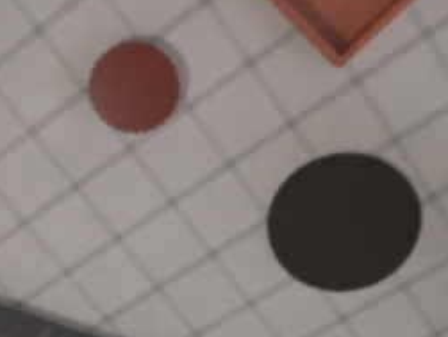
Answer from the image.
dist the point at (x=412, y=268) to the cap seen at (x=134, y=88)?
about 229 mm
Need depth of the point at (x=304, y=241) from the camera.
about 359 mm
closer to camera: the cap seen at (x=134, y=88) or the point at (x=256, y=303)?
the cap seen at (x=134, y=88)
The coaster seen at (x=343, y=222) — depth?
about 356 mm
